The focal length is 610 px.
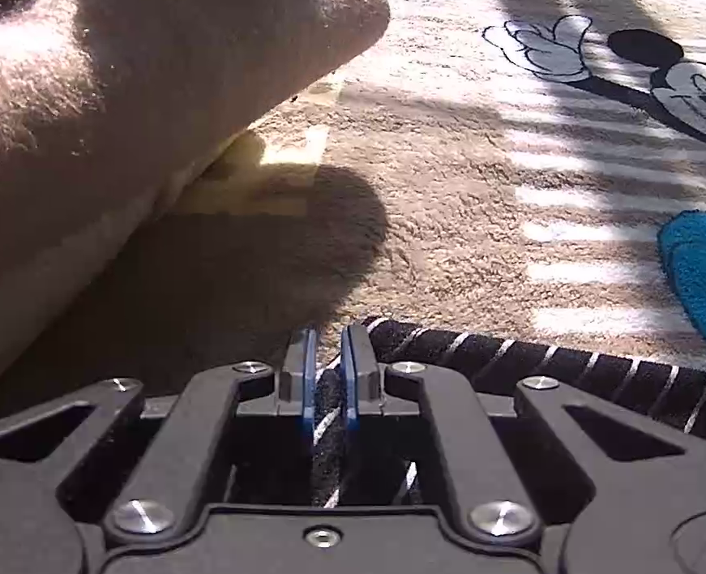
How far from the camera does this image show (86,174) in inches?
4.58

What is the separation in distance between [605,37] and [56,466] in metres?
0.423

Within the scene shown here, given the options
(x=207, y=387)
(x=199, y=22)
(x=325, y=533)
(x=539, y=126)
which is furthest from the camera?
(x=539, y=126)

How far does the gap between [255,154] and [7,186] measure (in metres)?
0.160

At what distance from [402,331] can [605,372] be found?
0.056 m

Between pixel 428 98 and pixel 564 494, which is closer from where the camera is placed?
pixel 564 494

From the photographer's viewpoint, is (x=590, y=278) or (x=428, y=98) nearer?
(x=590, y=278)

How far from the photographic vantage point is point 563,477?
0.255 feet

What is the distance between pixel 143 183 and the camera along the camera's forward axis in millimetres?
139

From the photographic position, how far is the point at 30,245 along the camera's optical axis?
0.110 m

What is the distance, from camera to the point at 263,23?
0.544 feet

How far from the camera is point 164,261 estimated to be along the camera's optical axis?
7.89 inches

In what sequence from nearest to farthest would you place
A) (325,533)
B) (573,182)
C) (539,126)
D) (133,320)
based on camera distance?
1. (325,533)
2. (133,320)
3. (573,182)
4. (539,126)

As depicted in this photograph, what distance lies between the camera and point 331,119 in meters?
0.272

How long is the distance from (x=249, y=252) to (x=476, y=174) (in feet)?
0.327

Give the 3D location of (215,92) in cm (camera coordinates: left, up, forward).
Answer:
(3.7, 5.1, 15.2)

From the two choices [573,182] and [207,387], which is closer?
[207,387]

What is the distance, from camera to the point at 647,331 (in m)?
0.182

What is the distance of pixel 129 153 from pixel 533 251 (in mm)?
143

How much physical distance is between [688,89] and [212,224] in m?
0.296

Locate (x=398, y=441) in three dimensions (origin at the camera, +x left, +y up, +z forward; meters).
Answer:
(-0.008, -0.027, 0.102)

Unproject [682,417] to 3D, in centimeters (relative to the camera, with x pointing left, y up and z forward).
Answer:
(-8.9, -3.8, 14.4)

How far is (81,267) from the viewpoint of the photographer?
0.555 ft
